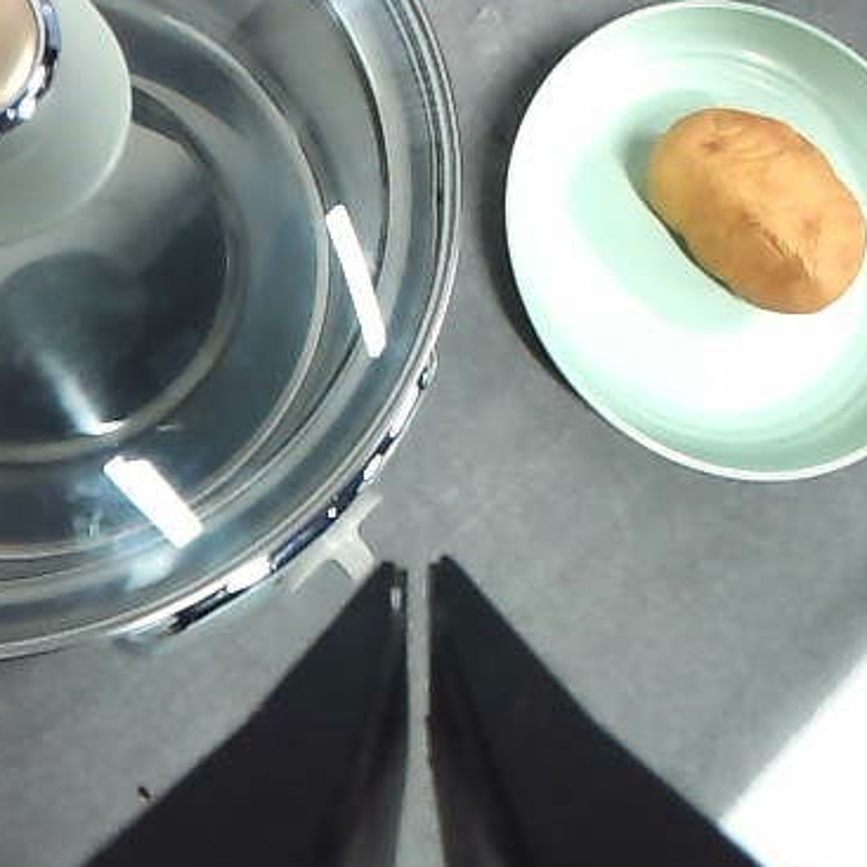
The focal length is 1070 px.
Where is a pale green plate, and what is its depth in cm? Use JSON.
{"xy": [591, 289], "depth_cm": 44.8}
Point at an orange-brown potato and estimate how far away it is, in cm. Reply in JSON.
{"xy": [757, 206], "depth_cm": 42.0}
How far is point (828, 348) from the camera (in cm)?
46.5
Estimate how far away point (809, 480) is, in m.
0.45
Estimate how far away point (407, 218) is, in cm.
30.1
